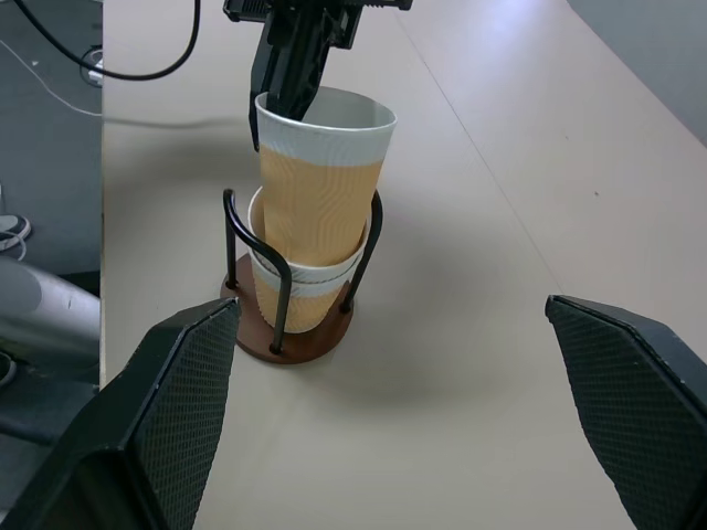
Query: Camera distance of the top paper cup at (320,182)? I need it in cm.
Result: I'd say 20.6 cm.
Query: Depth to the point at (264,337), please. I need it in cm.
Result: The point at (264,337) sits about 31.2 cm away.
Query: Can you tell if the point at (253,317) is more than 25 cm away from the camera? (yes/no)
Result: yes
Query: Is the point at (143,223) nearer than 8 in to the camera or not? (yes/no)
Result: no
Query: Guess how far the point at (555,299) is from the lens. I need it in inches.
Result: Roughly 4.0 in from the viewpoint.
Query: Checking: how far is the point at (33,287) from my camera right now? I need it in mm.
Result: About 426 mm.
